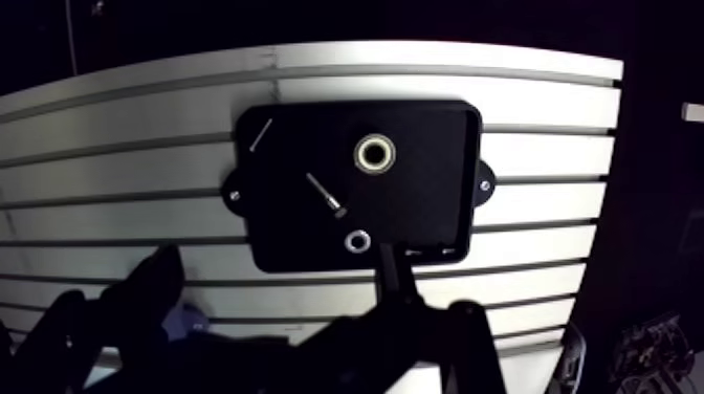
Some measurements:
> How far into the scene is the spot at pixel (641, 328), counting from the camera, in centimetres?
approx. 172.4 centimetres
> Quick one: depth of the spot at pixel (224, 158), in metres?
approx. 0.337 metres
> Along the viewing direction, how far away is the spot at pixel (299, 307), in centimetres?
approx. 40.6 centimetres
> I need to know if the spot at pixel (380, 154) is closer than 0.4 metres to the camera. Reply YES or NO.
YES
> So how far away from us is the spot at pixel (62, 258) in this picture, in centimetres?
approx. 37.3 centimetres
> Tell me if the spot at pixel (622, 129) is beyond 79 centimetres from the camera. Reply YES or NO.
YES
